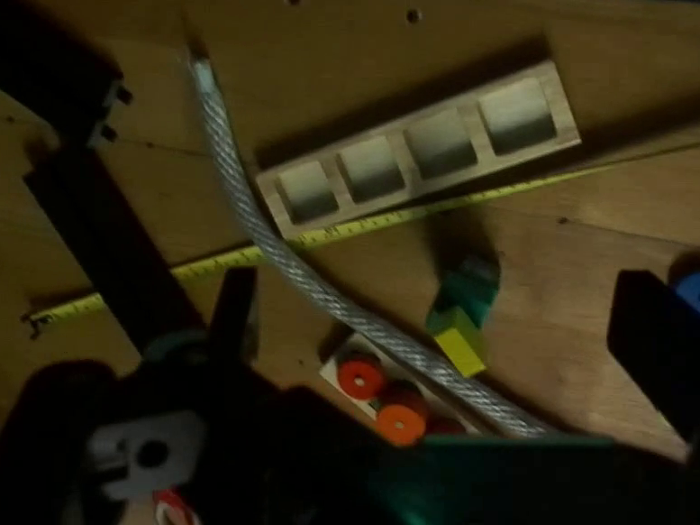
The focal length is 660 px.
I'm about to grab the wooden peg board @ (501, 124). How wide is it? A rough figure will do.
5 cm.
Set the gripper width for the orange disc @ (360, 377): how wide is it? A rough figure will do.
3 cm.
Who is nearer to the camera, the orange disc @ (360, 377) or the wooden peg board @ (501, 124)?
The wooden peg board.
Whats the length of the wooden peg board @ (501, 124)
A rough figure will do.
21 cm.
